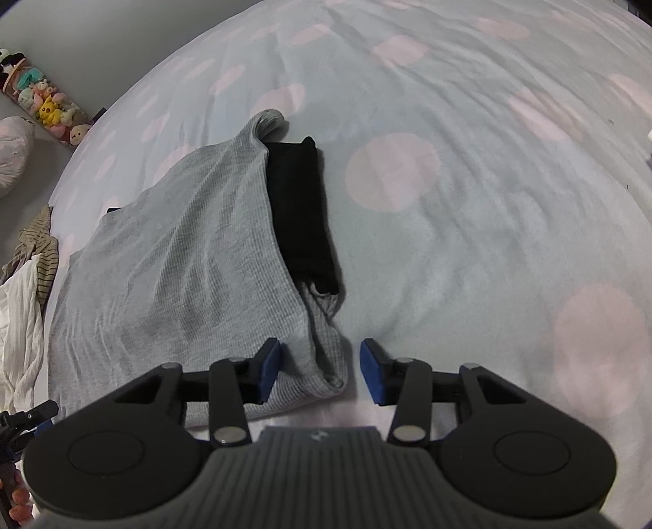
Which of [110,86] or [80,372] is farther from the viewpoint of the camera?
[110,86]

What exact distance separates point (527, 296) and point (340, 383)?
0.333 ft

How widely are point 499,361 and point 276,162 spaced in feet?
0.636

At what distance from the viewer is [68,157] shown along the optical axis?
4.420 feet

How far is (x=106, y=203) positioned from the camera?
1.202ft

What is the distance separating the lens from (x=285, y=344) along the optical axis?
0.461 ft

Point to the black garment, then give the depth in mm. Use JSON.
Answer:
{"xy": [304, 203], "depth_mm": 191}

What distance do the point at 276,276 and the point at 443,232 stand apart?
0.095 meters

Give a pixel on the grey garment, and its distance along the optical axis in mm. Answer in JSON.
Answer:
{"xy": [179, 261], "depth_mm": 210}

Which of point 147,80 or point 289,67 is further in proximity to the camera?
point 147,80

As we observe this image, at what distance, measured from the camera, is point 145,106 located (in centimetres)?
50.2

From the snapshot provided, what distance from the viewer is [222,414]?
62 mm

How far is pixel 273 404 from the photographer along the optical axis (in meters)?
0.132

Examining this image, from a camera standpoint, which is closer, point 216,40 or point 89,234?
point 89,234

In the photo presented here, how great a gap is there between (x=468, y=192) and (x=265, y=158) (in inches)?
5.73

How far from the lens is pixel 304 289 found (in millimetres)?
168

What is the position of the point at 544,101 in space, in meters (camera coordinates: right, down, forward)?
(0.174, -0.136, 0.160)

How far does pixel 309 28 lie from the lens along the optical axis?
352mm

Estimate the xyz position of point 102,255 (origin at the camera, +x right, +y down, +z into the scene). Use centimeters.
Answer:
(-25.0, -2.4, 28.8)
